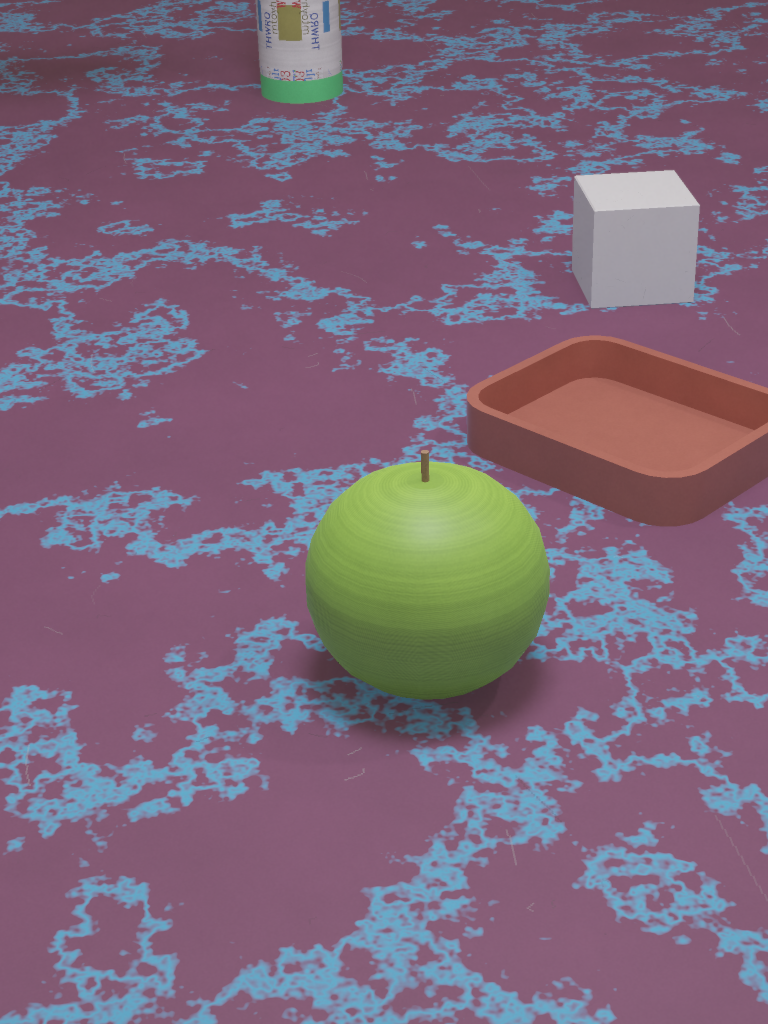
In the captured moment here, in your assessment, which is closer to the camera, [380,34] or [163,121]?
[163,121]

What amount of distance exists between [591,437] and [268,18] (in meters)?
0.532

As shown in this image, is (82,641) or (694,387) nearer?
(82,641)

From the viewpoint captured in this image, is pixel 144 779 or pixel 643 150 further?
pixel 643 150

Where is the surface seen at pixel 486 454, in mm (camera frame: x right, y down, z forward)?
(42, -23, 706)

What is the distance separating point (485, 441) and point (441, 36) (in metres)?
0.672

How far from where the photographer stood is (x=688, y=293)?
33.03 inches

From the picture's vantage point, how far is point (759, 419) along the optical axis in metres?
0.713

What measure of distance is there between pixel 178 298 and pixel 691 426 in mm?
281

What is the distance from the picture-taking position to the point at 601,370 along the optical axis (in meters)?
0.763

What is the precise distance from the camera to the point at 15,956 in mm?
468

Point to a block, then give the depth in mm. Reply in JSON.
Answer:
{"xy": [634, 239], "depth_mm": 822}

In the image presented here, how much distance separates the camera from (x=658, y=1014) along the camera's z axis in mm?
443

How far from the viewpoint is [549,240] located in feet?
3.019

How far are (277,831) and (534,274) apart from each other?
441 mm

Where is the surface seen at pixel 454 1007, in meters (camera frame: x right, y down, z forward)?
(0.018, 0.128, 0.447)

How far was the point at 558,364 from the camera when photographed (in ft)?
2.463

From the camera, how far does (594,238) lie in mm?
820
